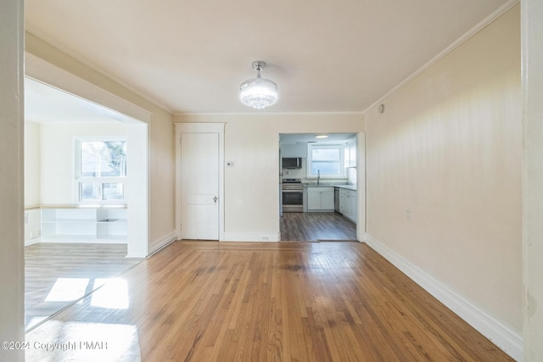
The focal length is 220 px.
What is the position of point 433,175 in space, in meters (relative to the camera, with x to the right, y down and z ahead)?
(1.66, -0.05, 2.26)

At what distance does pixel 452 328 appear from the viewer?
69.3 inches

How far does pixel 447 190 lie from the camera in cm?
208

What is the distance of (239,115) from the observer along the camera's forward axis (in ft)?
13.3

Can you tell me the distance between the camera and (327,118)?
13.2 feet

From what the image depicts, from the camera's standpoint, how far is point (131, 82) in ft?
9.07

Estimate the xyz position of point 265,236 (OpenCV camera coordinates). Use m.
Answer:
(-0.10, 1.02, 4.06)

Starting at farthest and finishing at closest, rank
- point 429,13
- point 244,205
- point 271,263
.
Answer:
point 244,205 > point 271,263 > point 429,13

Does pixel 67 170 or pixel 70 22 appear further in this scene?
pixel 67 170

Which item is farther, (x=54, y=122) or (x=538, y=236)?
(x=54, y=122)

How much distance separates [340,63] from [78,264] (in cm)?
420

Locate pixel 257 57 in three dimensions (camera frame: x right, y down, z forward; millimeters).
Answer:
(-136, -1202, 2139)

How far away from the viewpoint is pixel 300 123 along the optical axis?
4.04 meters

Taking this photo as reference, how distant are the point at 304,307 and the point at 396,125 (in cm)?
253

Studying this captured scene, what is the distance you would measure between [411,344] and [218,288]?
1.77m

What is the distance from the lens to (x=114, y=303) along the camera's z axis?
211 cm

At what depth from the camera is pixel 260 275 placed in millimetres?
2680

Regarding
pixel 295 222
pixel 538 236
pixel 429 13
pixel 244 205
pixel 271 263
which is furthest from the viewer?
pixel 295 222

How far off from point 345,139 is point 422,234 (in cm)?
483

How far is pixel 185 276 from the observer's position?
2.67 metres

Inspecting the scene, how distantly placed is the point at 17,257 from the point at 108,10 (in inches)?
73.9

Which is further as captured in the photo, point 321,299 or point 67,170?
point 67,170

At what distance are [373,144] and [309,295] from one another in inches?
104
